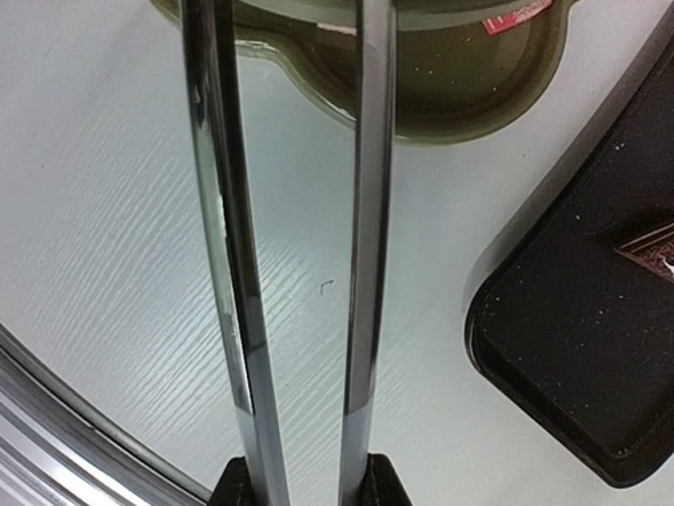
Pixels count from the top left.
Seen from the camera, the point at [473, 76] lies at a depth of 22.1 cm.
The point at [473, 76] and the point at [423, 43] sit about 3.1 cm from each other.
The Euclidean distance from the point at [390, 363] to the point at [26, 216] measures 23.0 cm.
Between the point at [655, 371] and the point at [38, 346], the one that comes first in depth is the point at [38, 346].
In this image, the depth of the point at [423, 43] is roughly 21.7 cm.
By my estimate, the point at [390, 363] is 25.9 cm from the camera.
